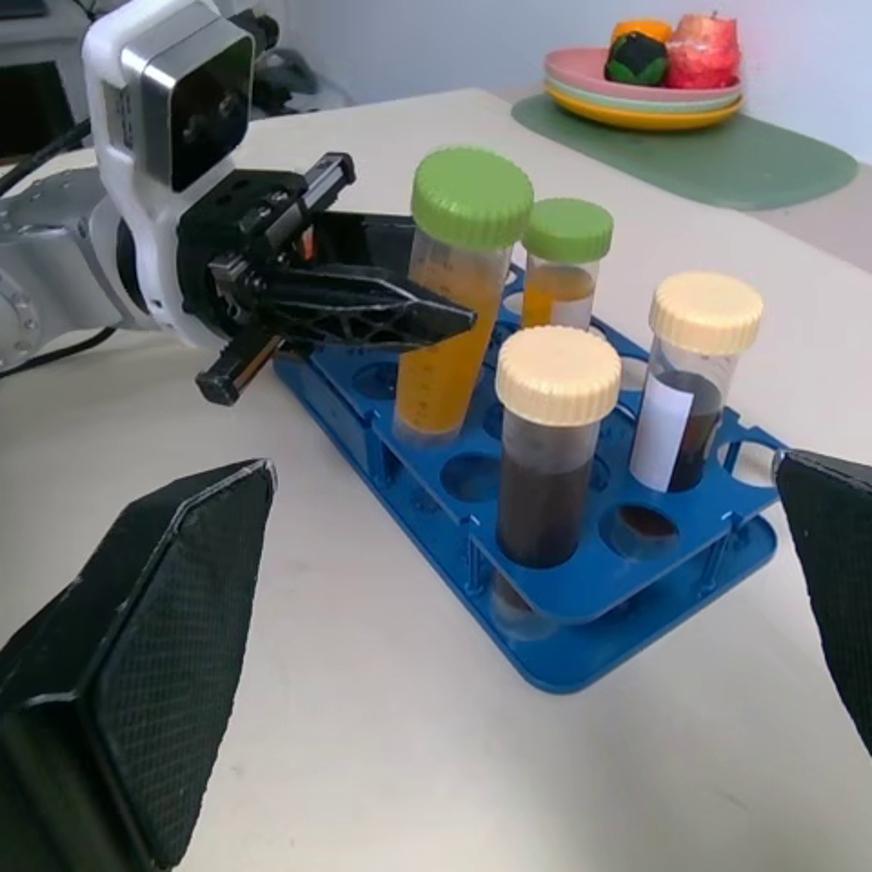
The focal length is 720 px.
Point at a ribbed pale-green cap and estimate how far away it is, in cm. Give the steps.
Pixel: (471, 195)
Opposite edges: (414, 185), (530, 210)
Span in pixels = √((530 − 414)² + (210 − 185)²) = 119 px
Actual span ≈ 3.6 cm
Distance from the camera = focal length × actual span ÷ span in pixels = 720 × 3.6 ÷ 119 = 21.8 cm
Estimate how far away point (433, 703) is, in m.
0.244
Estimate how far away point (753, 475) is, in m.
0.331
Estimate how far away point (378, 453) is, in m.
0.301
